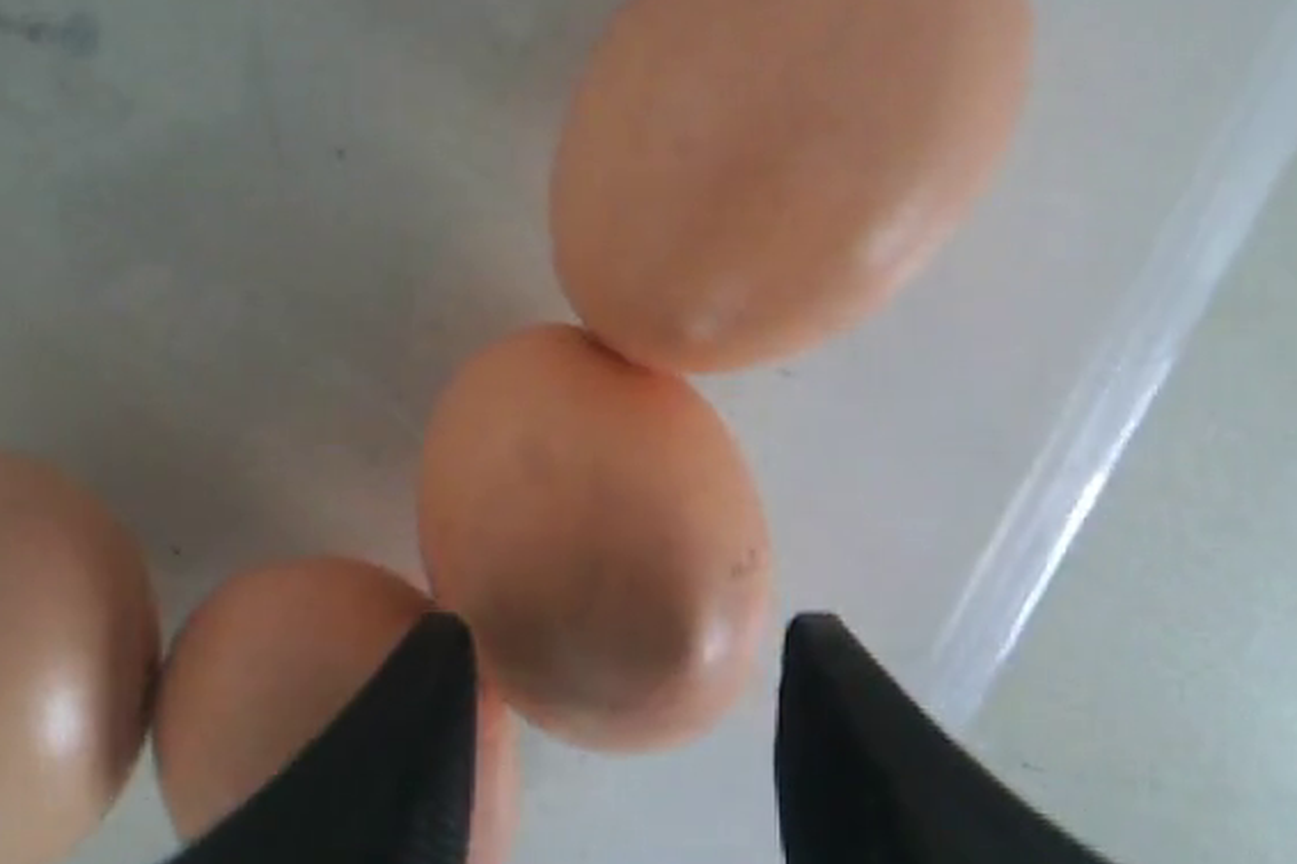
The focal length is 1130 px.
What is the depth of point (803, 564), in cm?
18.0
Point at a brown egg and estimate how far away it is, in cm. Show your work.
Position in the image: (798, 106)
Endpoints: (564, 132), (1009, 132)
Size in pixels = 1009 - 564 = 445 px
Real size ≈ 4.6 cm
Depth = focal length * real size / size in pixels = 1130 * 4.6 / 445 = 11.7 cm
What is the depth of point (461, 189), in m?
0.15
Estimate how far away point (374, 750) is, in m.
0.09
